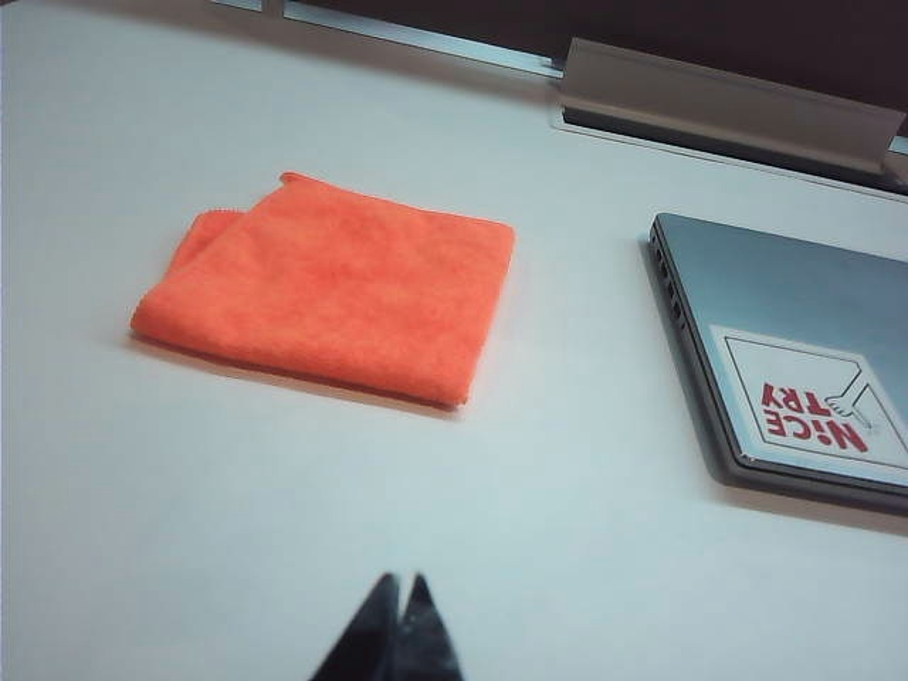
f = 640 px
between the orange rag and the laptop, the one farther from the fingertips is the laptop.
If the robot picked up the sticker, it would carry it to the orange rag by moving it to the left in the frame.
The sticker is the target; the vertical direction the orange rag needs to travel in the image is down.
